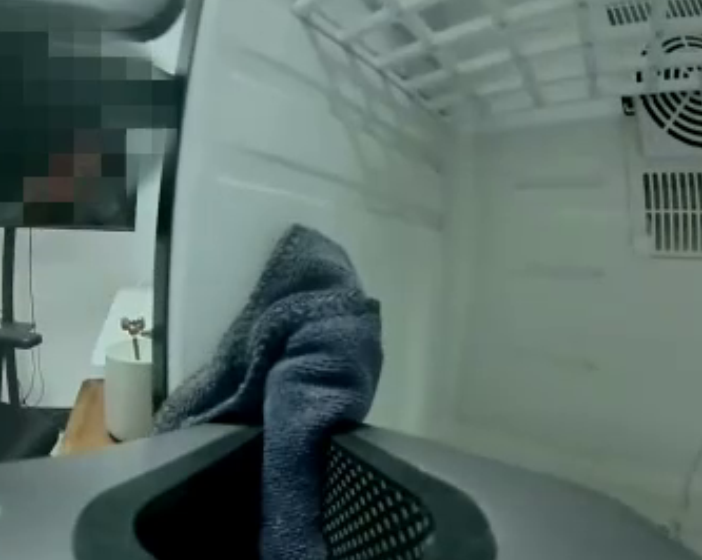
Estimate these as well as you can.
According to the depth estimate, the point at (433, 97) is twenty centimetres from the camera.
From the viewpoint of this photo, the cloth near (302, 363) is ten centimetres away.
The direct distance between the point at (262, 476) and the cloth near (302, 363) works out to four centimetres.
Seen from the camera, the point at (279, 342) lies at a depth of ten centimetres.
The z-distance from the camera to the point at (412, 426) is twenty-two centimetres.
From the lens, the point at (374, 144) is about sixteen centimetres away.
